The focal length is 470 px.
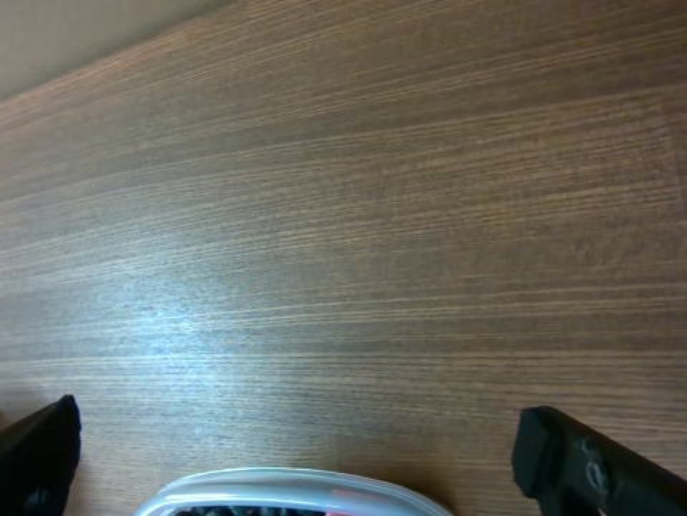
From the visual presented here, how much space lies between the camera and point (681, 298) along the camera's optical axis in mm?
208

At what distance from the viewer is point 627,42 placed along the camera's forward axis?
23.0 centimetres

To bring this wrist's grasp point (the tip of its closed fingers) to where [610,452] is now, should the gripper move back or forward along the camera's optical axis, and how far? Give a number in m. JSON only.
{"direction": "back", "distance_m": 0.018}

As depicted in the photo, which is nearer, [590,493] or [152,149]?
[590,493]

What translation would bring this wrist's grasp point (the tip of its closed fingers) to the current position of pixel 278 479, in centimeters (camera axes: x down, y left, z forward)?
(5.2, 1.7, 8.5)

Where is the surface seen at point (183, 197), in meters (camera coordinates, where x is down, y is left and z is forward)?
(-0.041, 0.107, 0.302)

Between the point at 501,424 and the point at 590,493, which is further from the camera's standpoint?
the point at 501,424

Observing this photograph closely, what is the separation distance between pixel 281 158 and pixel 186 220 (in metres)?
0.08

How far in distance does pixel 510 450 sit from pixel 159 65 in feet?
1.08

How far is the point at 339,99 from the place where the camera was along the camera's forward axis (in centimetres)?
27.5

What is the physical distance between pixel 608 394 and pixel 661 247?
0.07 m

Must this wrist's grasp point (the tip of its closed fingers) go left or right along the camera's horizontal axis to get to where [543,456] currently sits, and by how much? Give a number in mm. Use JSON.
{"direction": "right", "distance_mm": 46}

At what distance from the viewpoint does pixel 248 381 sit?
0.27 metres

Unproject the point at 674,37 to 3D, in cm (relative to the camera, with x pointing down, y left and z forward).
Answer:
(-10.1, -15.1, 22.4)

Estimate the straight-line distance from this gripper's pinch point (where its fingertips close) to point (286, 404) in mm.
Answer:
172

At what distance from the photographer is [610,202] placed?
22.2cm

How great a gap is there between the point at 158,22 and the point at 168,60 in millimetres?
30

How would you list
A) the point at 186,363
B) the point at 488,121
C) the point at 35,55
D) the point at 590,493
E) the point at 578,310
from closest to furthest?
the point at 590,493
the point at 578,310
the point at 488,121
the point at 186,363
the point at 35,55

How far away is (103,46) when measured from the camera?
0.34 m

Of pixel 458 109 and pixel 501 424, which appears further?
pixel 458 109

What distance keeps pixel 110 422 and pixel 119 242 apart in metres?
0.12

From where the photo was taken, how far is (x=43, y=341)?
1.070 ft

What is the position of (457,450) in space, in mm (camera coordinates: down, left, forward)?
(92, -54, 227)

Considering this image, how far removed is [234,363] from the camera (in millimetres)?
272

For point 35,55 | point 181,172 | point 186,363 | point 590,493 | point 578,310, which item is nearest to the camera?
point 590,493

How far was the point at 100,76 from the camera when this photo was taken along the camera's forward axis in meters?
0.35

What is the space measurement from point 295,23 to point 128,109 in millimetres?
140
